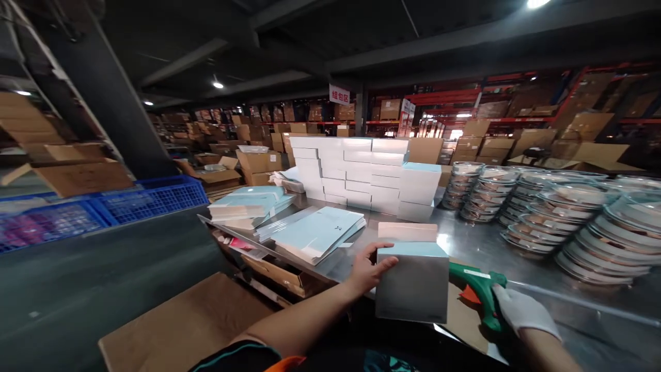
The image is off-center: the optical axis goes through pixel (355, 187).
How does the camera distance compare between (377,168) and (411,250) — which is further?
(377,168)

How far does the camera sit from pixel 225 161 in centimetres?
300.7

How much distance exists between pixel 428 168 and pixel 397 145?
0.582 feet

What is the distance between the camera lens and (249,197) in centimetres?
73.0

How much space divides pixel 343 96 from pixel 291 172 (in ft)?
15.743

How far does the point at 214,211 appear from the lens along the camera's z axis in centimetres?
66.5

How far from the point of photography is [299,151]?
2.769 feet

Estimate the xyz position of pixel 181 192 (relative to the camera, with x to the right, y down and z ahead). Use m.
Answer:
(-2.308, 0.089, 2.174)

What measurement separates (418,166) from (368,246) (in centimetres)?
49.1

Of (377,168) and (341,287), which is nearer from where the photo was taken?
(341,287)

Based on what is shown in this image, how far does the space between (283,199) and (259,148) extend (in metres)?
2.571

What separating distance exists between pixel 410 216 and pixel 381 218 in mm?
193

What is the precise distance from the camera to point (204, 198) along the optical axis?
245.8cm

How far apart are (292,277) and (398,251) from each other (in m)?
0.743

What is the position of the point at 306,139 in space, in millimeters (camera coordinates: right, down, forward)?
(-238, -310, 801)

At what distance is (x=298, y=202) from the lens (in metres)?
1.150

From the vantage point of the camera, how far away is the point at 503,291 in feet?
1.199

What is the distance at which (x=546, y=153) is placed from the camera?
75.87 inches

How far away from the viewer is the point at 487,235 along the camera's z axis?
2.381ft

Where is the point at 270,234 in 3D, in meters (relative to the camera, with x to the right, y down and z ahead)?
(-0.322, 0.239, 0.623)
